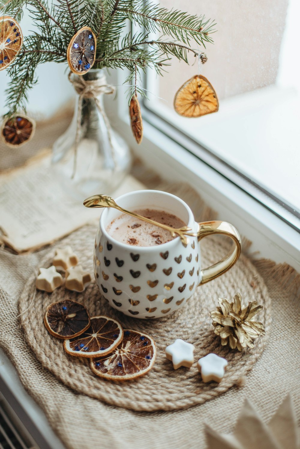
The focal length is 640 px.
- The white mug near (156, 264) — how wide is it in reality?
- It's about 5 inches across.
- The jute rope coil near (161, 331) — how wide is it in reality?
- It's about 10 inches across.
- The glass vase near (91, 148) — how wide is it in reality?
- It's about 4 inches across.
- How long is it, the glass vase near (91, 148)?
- Looks like 6 inches.
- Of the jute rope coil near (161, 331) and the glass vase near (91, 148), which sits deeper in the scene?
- The glass vase is deeper.
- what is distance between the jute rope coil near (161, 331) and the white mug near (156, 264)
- Approximately 4 inches.
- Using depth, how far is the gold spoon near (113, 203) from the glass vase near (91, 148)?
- I'd say 8 inches.
